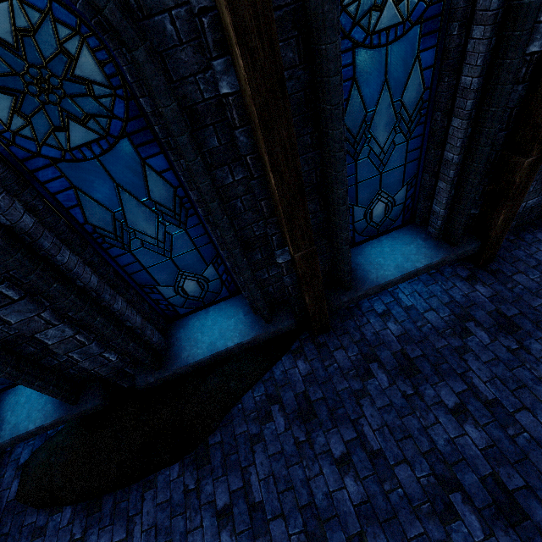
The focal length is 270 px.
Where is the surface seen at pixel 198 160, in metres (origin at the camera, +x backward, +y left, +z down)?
(-2.21, 0.59, -0.90)

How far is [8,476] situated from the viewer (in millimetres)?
4047

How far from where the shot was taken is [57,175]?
2547mm

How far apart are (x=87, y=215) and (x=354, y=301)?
355cm

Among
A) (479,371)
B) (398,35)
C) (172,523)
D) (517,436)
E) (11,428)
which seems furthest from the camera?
(11,428)

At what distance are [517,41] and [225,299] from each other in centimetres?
424

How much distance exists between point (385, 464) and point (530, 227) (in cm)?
463

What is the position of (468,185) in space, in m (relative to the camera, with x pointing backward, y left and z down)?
(-3.35, -2.44, -1.06)

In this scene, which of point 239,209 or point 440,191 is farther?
point 440,191

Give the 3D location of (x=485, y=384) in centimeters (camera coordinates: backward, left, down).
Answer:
(-334, -265, 139)

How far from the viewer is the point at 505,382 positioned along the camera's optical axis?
3303 mm

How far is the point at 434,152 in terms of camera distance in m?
3.51

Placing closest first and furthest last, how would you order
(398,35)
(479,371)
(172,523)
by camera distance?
(398,35)
(172,523)
(479,371)

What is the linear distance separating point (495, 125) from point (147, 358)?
16.1 ft

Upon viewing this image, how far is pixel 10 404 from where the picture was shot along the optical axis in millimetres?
4078

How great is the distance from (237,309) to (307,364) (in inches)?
53.0

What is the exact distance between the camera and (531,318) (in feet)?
12.2

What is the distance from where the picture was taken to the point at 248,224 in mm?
3055

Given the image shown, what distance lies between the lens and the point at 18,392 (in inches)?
164

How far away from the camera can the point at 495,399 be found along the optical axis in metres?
3.21

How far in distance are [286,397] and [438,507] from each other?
75.6 inches

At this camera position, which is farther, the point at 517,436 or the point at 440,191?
the point at 440,191

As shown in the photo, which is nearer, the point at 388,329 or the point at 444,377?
the point at 444,377
